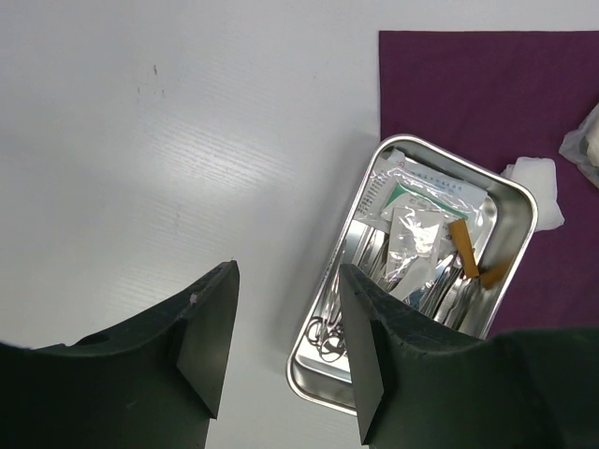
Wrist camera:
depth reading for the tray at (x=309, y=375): 33.8 centimetres
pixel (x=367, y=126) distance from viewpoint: 33.6 centimetres
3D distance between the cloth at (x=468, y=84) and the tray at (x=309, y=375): 31.0 centimetres
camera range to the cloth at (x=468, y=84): 34.1 centimetres
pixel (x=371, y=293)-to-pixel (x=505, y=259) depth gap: 22.1 centimetres
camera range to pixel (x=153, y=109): 31.4 centimetres
